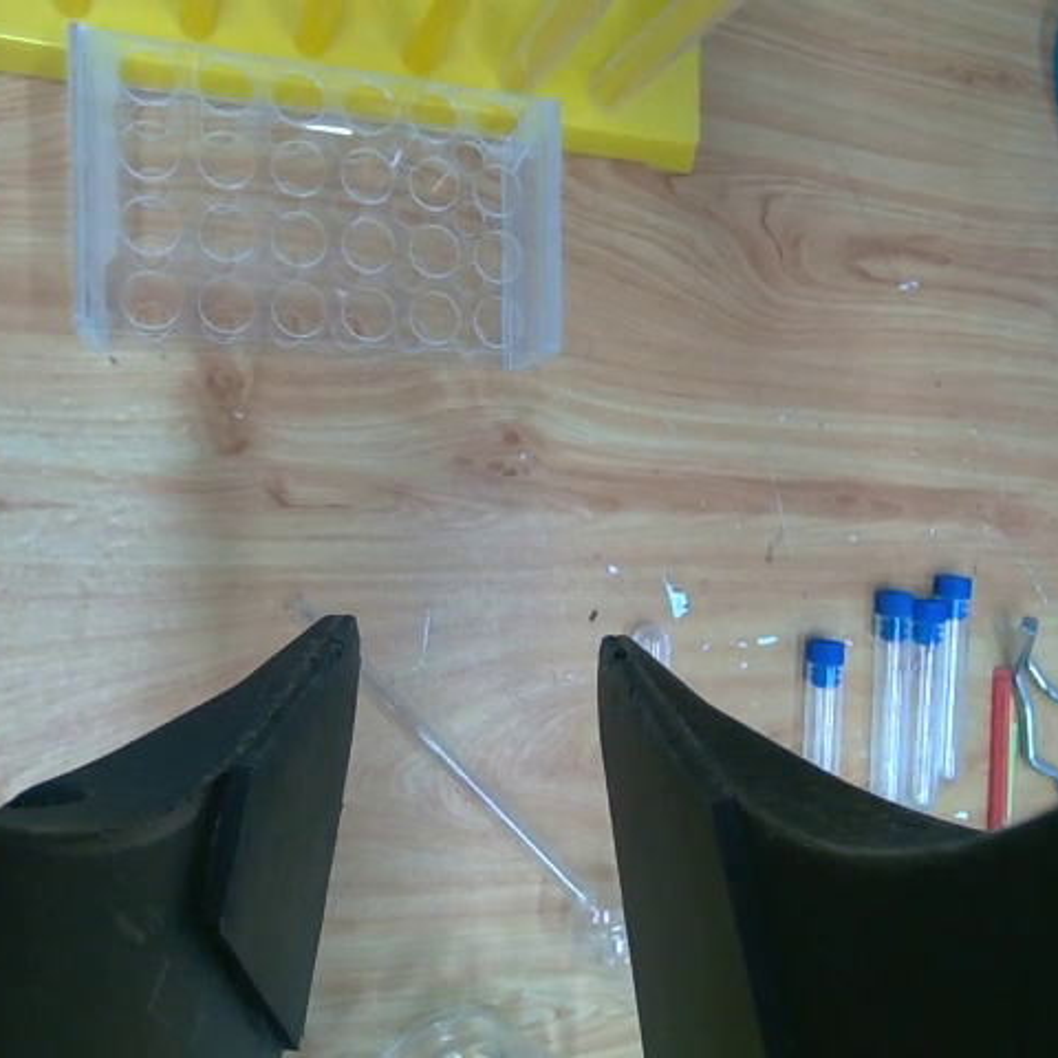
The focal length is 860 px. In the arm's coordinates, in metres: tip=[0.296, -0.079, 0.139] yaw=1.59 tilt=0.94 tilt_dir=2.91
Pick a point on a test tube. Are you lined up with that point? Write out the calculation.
Test tube: at (825, 655)
Going straight down, the gripper lands at: (351, 601)
Offset right in the image ≈ 0.177 m
Offset up in the image ≈ -0.019 m
Image right, in the arm's axes = (cos(yaw), sin(yaw)) = (cos(1.59), sin(1.59)) = (-0.019, 1.000)
Image up, in the arm's axes = (-sin(yaw), cos(yaw)) = (-1.000, -0.019)
Move = offset right × image right + offset up × image up = 0.177 × (-0.019, 1.000) + (-0.019) × (-1.000, -0.019) = (0.016, 0.177) m
New position = tip + move = (0.296, -0.079) + (0.016, 0.177) = (0.312, 0.098) m
Length of the move = √(0.016² + 0.177²) = 0.178 m
Lined up (within 0.02 m)? 0.178 ≥ 0.02, so no
